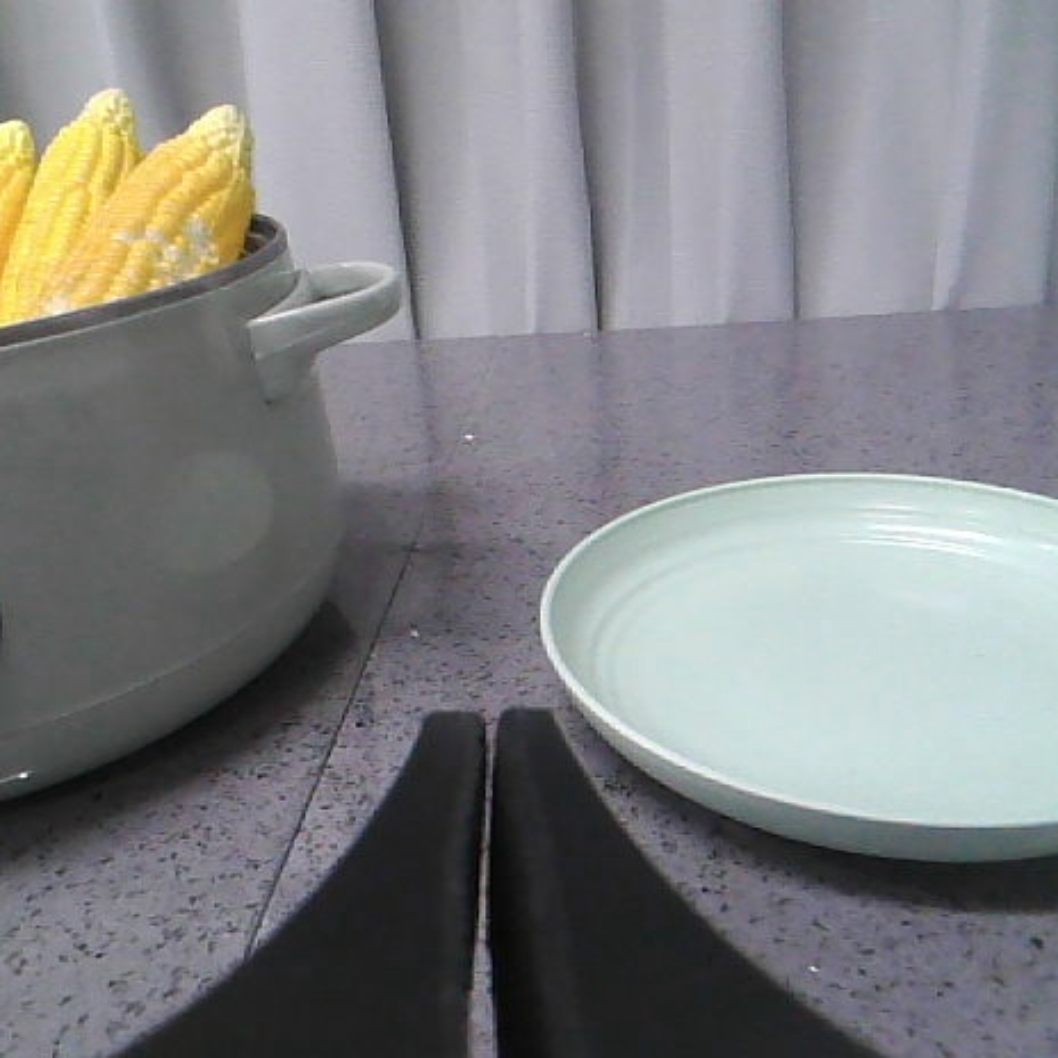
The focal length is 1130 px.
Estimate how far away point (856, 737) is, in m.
0.307
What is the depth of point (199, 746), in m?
0.343
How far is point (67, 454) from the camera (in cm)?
27.7
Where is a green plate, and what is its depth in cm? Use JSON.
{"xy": [892, 650], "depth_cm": 34.6}
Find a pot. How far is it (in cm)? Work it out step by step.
Position in the image: (62, 573)
Opposite edges: (11, 330), (141, 746)
Apparent size = sqrt((141 - 11)^2 + (746 - 330)^2) = 436 px
Actual size: about 11.8 cm
Distance = focal length * actual size / apparent size = 1130 * 11.8 / 436 = 30.6 cm
